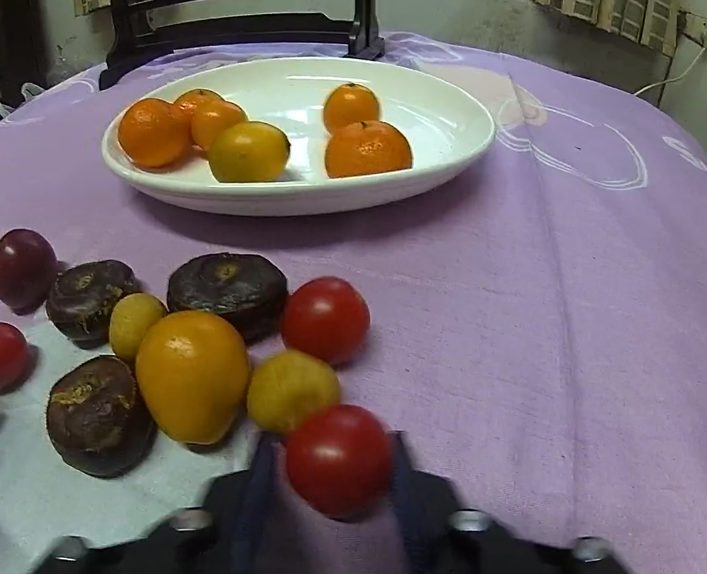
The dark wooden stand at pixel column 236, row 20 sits 42.6 centimeters from the camera.
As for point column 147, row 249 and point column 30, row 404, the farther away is point column 147, row 249.
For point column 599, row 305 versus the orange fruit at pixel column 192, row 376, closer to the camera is the orange fruit at pixel column 192, row 376.
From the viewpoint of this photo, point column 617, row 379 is 14.1 centimeters away.
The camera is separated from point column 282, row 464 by 11.4 centimeters.
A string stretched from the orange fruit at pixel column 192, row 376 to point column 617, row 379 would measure 15.8 centimeters.
